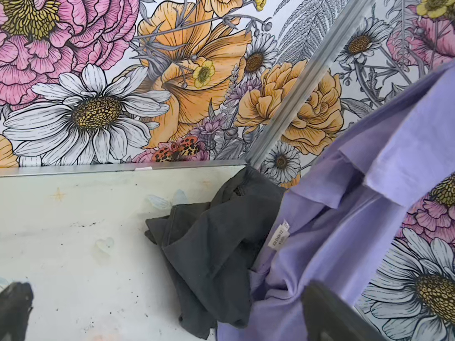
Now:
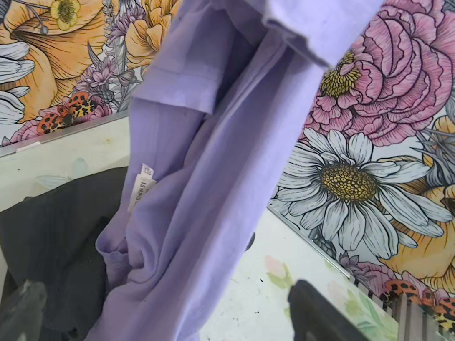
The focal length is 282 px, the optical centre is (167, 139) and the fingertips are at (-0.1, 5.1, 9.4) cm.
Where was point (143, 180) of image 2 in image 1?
[281, 229]
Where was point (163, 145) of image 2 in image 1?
[299, 215]
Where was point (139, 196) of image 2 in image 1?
[277, 239]
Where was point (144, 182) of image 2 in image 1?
[282, 230]
